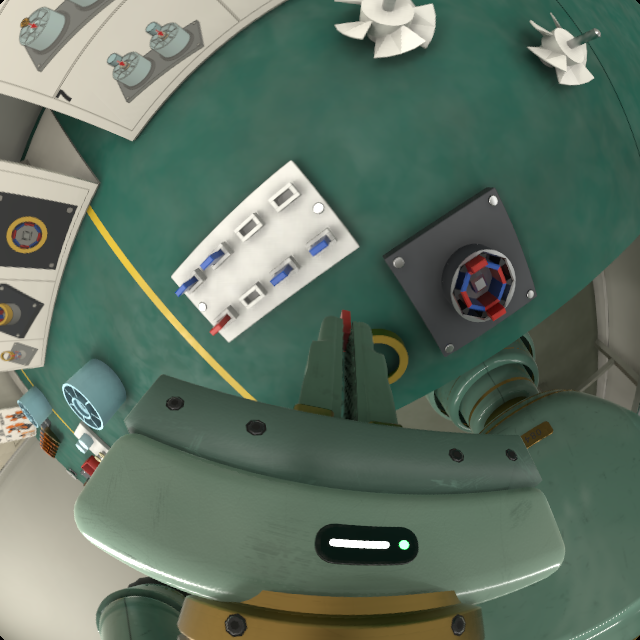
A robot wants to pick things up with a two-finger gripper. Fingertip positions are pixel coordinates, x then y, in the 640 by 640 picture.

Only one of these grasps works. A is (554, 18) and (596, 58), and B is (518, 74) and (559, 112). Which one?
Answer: A

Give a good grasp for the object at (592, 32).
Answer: [[552, 28], [595, 66]]

